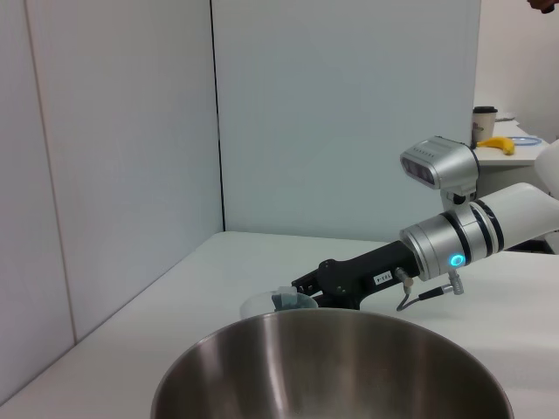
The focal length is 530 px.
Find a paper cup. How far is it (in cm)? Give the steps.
Location: (484, 120)
Opposite edges: (483, 139), (485, 106)
Size in the image = √((485 − 483)² + (139 − 106)²) = 33 px
Real size ≈ 11.4 cm
Depth = focal length × real size ÷ size in the image = 530 × 11.4 ÷ 33 = 183.1 cm
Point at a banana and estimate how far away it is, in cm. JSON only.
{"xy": [499, 146], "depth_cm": 186.7}
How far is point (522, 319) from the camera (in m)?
0.595
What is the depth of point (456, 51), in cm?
74.1
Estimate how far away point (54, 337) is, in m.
0.546
